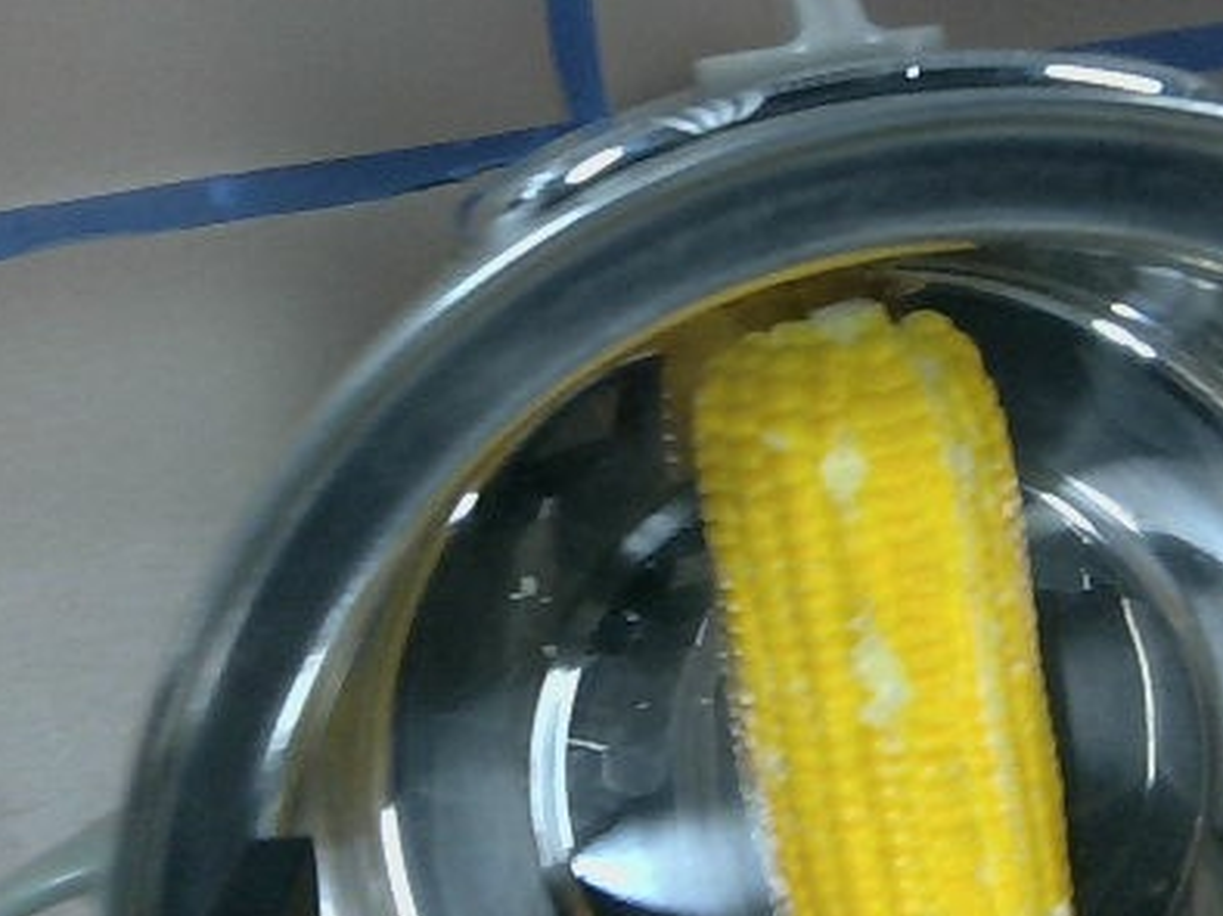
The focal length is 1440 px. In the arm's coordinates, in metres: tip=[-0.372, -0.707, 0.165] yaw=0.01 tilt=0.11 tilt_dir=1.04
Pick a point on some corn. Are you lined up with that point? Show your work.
Corn: pixel (858, 482)
Spot straight below the gripper: (675, 645)
Offset right in the image ≈ 0.025 m
Offset up in the image ≈ 0.036 m
Image right, in the arm's axes = (cos(yaw), sin(yaw)) = (cos(0.01), sin(0.01)) = (1.000, 0.010)
Image up, in the arm's axes = (-sin(yaw), cos(yaw)) = (-0.010, 1.000)
Move = offset right × image right + offset up × image up = 0.025 × (1.000, 0.010) + 0.036 × (-0.010, 1.000) = (0.025, 0.036) m
Target = tip + move = (-0.372, -0.707) + (0.025, 0.036) = (-0.347, -0.671) m
Distance to move = √(0.025² + 0.036²) = 0.044 m
Lined up (within 0.02 m)? 0.044 ≥ 0.02, so no
